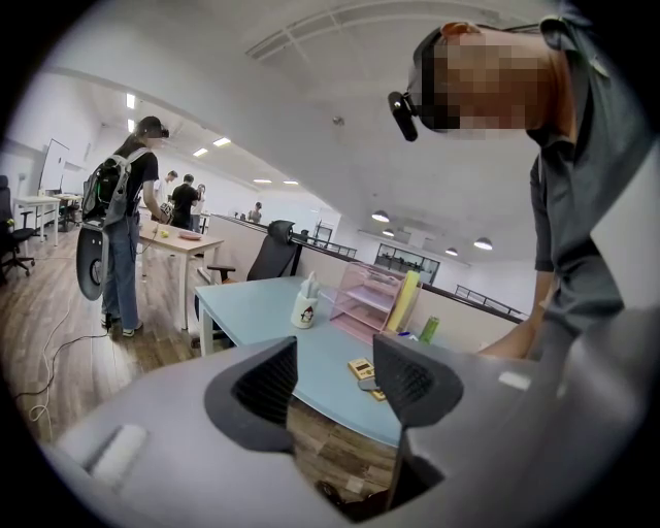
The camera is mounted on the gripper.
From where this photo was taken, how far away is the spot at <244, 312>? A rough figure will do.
The distance from the camera to the spot at <244, 312> is 0.53 meters.
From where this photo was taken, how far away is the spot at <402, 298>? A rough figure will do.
The distance from the camera to the spot at <402, 298> is 0.59 meters.
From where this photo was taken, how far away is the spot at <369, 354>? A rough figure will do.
The distance from the camera to the spot at <369, 354> is 0.52 meters.
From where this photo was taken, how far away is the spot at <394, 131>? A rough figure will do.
The distance from the camera to the spot at <394, 131> is 2.24 meters.
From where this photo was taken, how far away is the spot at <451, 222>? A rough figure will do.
The distance from the camera to the spot at <451, 222> is 4.29 meters.
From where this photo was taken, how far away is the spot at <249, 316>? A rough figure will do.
The distance from the camera to the spot at <249, 316> is 0.53 meters.
